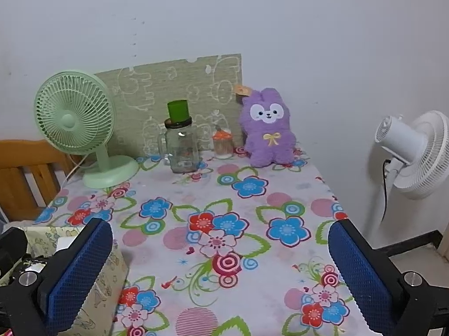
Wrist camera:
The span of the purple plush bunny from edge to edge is 12.5 cm.
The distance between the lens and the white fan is 63.9 cm.
